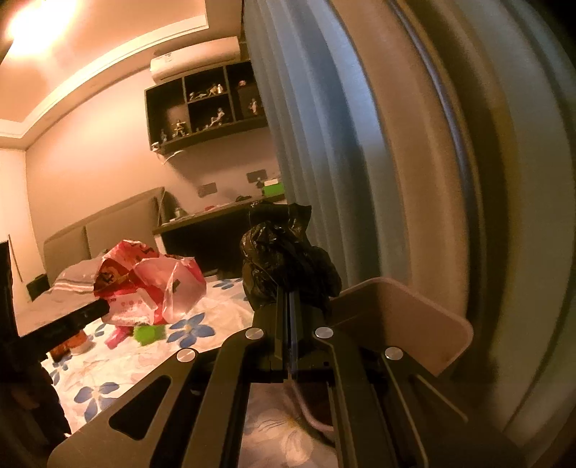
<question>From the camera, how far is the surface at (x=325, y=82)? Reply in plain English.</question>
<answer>The surface at (x=325, y=82) has a depth from the camera of 546mm.</answer>
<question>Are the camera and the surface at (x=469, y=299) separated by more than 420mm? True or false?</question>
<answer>False</answer>
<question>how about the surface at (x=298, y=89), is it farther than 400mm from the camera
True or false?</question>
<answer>True</answer>
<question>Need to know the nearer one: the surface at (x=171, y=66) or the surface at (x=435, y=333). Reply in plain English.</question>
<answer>Comparing the surface at (x=171, y=66) and the surface at (x=435, y=333), the smaller distance from the camera belongs to the surface at (x=435, y=333).</answer>
